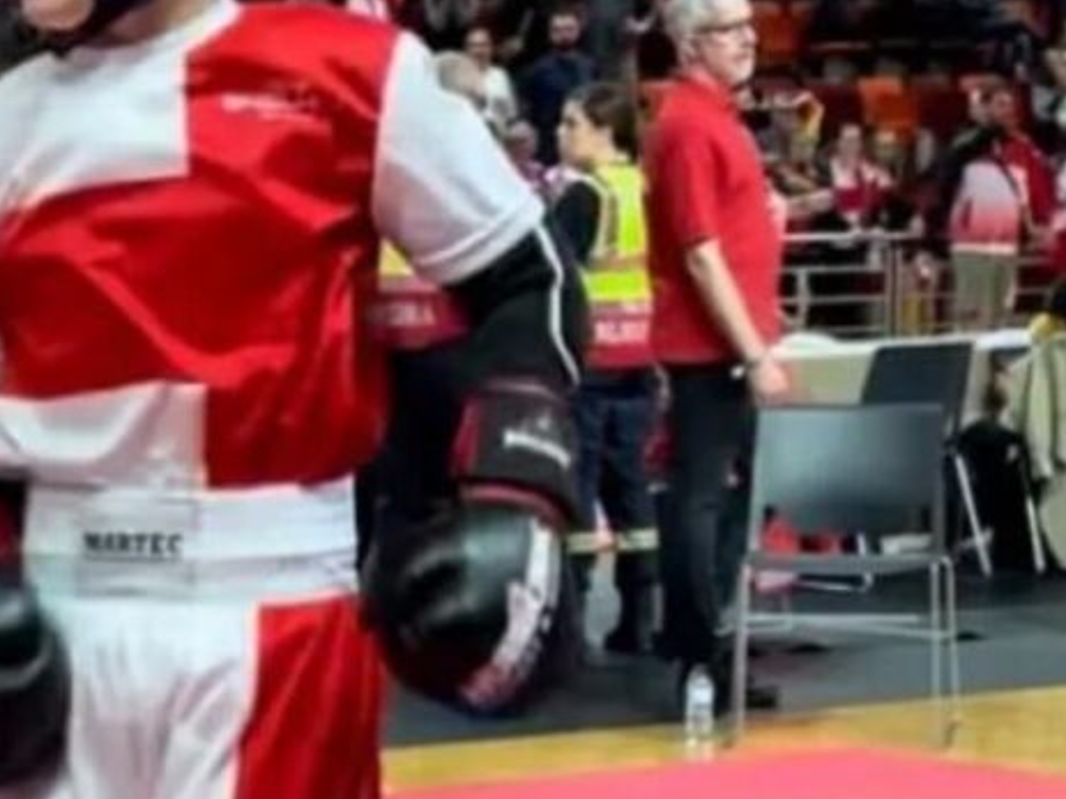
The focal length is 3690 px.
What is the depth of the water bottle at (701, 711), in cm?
1035.9
